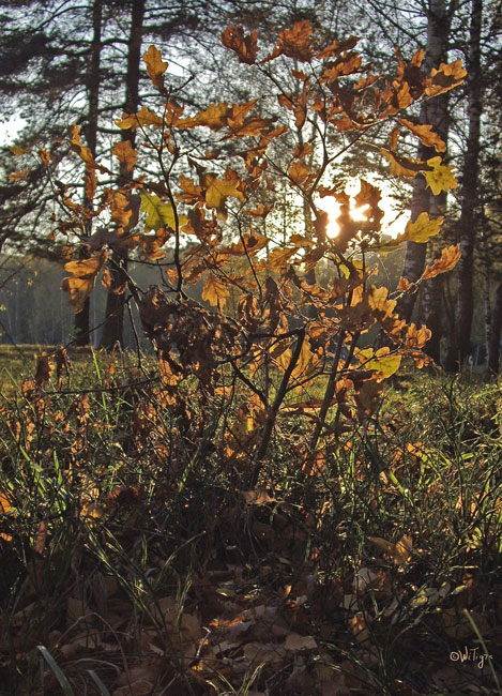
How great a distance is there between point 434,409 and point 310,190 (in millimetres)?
1188

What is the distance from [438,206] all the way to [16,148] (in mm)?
8956

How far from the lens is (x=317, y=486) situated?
2.11 meters

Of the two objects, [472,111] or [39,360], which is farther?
[472,111]

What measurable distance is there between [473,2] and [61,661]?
41.6 ft

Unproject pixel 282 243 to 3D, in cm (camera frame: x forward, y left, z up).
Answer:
(205, -11, 35)

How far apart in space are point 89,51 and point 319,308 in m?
13.0

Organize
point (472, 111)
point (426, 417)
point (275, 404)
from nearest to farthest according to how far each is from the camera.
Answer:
1. point (275, 404)
2. point (426, 417)
3. point (472, 111)

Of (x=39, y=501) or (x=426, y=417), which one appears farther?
(x=426, y=417)

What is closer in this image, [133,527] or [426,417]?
[133,527]

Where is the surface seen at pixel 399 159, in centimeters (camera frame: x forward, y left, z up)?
(183, -45, 57)

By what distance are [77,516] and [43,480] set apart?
342 mm

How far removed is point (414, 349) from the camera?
7.26 feet

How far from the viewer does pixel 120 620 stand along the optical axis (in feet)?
5.15

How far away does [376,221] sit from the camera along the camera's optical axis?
1809 millimetres

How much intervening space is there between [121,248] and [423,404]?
208 centimetres

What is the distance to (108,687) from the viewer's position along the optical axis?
4.49 ft

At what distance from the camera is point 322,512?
1961 mm

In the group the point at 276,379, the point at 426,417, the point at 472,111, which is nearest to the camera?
the point at 426,417

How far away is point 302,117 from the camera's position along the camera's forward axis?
1930 mm

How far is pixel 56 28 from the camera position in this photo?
12516mm

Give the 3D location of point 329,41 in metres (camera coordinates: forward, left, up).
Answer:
(8.86, -1.14, 4.48)

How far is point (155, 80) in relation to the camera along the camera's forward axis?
163cm
